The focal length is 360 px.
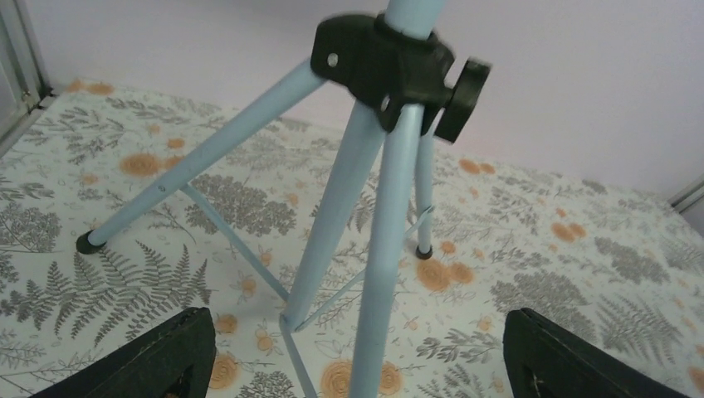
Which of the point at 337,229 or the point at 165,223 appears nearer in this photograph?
the point at 337,229

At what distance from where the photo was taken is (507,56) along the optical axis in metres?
0.519

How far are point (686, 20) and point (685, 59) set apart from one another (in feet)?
0.234

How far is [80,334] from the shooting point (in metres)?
0.277

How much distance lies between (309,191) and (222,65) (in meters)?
0.216

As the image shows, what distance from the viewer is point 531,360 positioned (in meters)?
0.080

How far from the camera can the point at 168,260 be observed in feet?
1.121

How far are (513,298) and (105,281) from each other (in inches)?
17.18

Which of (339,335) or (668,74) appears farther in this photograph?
(668,74)

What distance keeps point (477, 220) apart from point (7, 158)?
565 mm

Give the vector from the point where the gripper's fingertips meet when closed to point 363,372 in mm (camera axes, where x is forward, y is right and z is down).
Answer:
(62, 2, 43)

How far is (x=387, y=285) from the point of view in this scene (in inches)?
5.75

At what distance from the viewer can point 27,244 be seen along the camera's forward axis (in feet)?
1.026

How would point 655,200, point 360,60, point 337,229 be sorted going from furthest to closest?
point 655,200
point 337,229
point 360,60

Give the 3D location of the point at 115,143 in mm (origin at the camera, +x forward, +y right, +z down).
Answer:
(421, -281, -64)

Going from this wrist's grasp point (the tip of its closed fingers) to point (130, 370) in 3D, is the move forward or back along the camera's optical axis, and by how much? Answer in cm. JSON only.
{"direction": "back", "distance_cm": 3.3}

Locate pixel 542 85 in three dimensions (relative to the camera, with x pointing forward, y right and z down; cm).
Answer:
(56.0, 29.7, -17.6)

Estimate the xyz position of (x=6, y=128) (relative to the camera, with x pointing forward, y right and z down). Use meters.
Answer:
(0.423, -0.413, -0.082)

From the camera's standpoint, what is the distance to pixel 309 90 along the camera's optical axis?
161 millimetres

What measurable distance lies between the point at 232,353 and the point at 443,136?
0.840 ft

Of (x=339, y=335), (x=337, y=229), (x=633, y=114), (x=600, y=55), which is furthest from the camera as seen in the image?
(x=633, y=114)

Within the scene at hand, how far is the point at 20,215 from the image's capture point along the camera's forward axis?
328 millimetres

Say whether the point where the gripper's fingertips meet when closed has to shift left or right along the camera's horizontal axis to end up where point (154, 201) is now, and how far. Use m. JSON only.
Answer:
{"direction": "left", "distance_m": 0.139}

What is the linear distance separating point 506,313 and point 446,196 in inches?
7.37

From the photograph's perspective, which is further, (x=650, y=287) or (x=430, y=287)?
(x=650, y=287)

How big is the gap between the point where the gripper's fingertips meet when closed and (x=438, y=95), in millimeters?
89

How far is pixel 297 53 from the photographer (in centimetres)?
49.1
